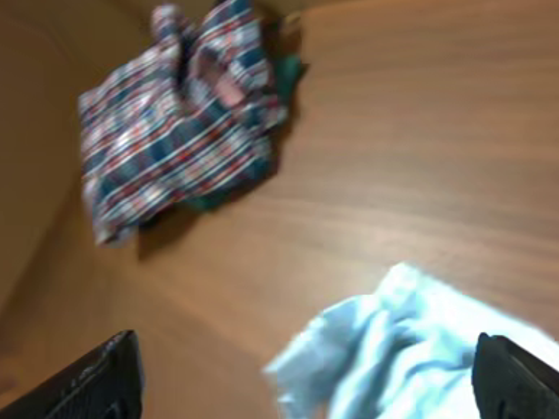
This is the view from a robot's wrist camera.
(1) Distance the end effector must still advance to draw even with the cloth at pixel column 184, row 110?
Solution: Approx. 38.1 cm.
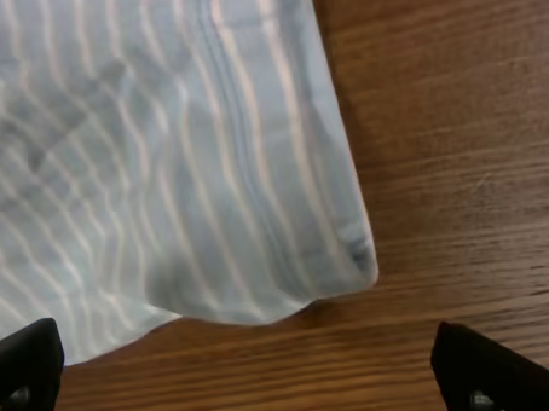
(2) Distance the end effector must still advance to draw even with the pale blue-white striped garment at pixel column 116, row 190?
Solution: Approx. 5.0 cm.
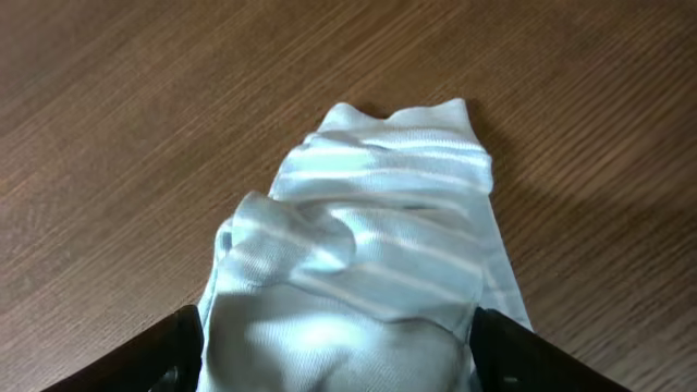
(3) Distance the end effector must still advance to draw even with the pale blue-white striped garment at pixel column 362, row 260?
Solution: Approx. 1.4 cm.
